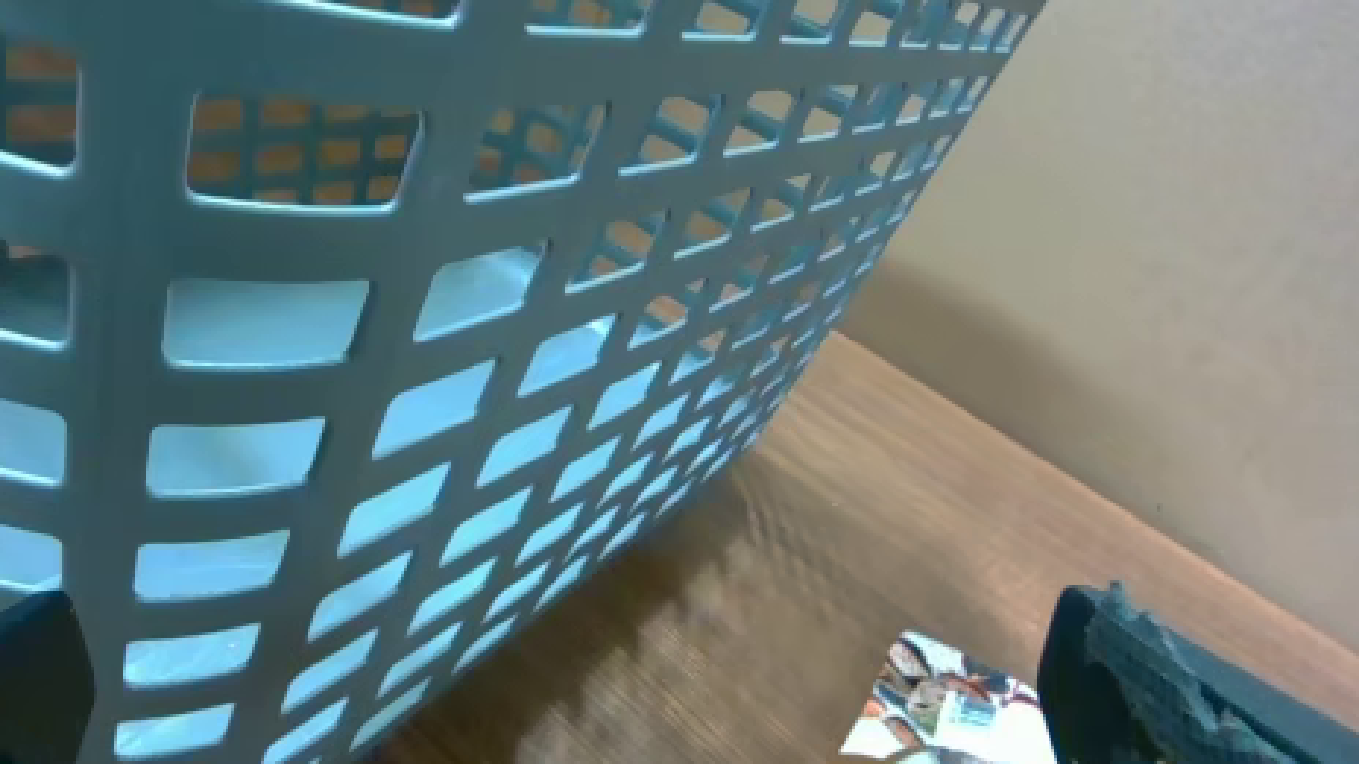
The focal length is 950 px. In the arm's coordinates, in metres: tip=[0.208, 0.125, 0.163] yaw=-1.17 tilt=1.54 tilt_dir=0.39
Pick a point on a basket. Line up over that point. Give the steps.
Basket: at (212, 244)
Spot straight below the gripper: below the picture
Gap right in the picture: about -0.046 m
Gap up in the picture: about 0.025 m
Picture right, in the arm's axes = (cos(yaw), sin(yaw)) = (cos(-1.17), sin(-1.17)) = (0.390, -0.921)
Picture up, in the arm's axes = (-sin(yaw), cos(yaw)) = (0.921, 0.390)
Move = gap right * picture right + gap up * picture up = -0.046 * (0.390, -0.921) + 0.025 * (0.921, 0.390) = (0.005, 0.052) m
Target = tip + move = (0.208, 0.125) + (0.005, 0.052) = (0.213, 0.177) m
Distance to move = sqrt(0.005^2 + 0.052^2) = 0.052 m
Lined up before the move (within 0.02 m)? 0.052 >= 0.02, so no
